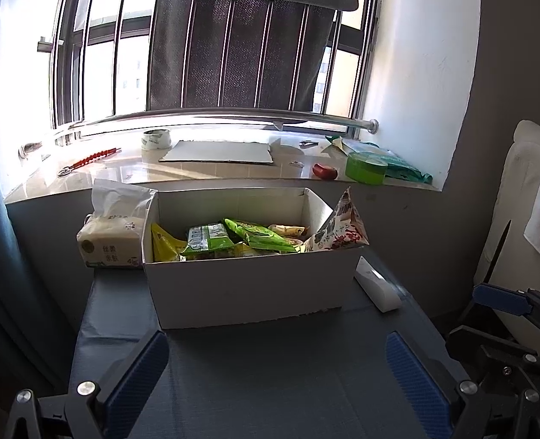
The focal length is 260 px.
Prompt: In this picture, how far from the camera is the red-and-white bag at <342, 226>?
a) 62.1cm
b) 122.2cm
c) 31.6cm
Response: c

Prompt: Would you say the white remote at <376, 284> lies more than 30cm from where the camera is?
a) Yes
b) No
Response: a

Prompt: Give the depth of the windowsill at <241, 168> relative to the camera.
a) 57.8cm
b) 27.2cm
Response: a

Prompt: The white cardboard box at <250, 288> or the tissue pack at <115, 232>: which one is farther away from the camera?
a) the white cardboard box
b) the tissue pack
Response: b

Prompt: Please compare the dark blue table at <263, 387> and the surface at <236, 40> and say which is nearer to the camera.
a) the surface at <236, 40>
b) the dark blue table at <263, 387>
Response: b

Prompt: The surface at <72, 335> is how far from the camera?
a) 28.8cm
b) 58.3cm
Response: b

